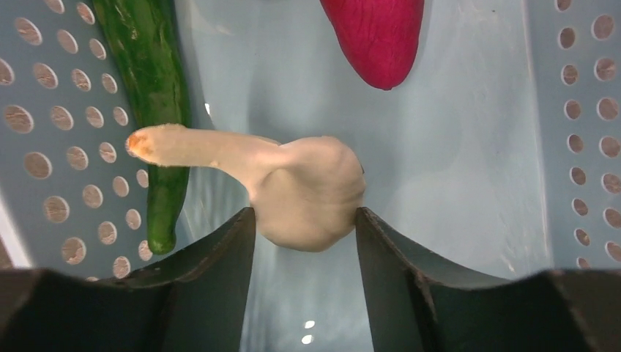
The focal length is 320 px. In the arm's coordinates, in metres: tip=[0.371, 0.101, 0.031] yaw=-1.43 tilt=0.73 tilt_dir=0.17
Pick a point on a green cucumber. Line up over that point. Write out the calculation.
Green cucumber: at (136, 23)
Going straight down, the gripper lands at: (305, 212)
Error right in the image ≈ -0.070 m
Error up in the image ≈ 0.083 m
Image right, in the arm's axes = (cos(yaw), sin(yaw)) = (cos(-1.43), sin(-1.43)) = (0.140, -0.990)
Image up, in the arm's axes = (-sin(yaw), cos(yaw)) = (0.990, 0.140)
Move = error right × image right + error up × image up = -0.070 × (0.140, -0.990) + 0.083 × (0.990, 0.140) = (0.072, 0.081) m
Target = tip + move = (0.371, 0.101) + (0.072, 0.081) = (0.443, 0.182) m
Distance to move = √(0.072² + 0.081²) = 0.108 m
Lined up to begin with (within 0.02 m)? 0.108 ≥ 0.02, so no
